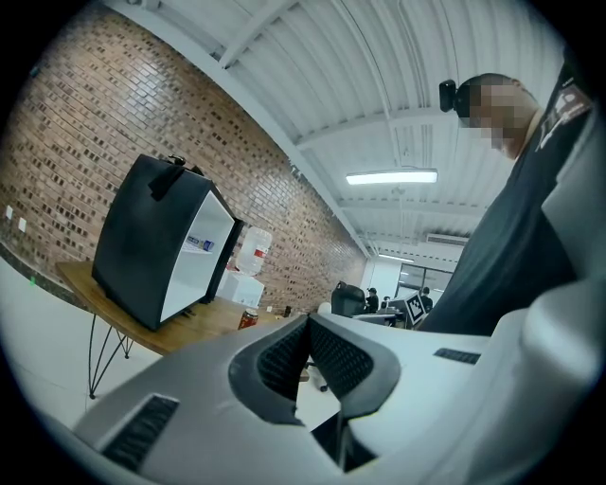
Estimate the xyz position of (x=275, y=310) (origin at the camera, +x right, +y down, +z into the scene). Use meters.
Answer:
(-0.482, 1.097, 2.090)

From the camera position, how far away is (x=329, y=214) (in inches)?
116.13

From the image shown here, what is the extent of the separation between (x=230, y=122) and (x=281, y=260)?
1.870m

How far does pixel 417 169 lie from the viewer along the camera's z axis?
4.259ft

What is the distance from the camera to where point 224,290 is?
1.130 metres

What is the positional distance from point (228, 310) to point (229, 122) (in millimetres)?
1781

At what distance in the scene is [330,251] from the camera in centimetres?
319.1

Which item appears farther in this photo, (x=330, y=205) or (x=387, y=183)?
(x=330, y=205)

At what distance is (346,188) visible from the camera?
2.865 m

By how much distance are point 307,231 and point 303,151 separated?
1365 millimetres

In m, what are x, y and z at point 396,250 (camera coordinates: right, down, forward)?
(3.208, 0.352, 4.569)

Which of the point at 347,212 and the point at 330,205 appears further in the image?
the point at 347,212

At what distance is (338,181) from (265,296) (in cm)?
246.1

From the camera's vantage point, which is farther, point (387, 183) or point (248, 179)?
point (387, 183)

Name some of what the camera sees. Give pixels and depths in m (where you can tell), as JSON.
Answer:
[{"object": "fridge", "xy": [161, 242]}, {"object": "can", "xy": [248, 319], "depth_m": 0.518}]

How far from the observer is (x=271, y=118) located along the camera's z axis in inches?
60.12

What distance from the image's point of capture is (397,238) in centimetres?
382.4

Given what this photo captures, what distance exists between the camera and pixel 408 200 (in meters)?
2.378
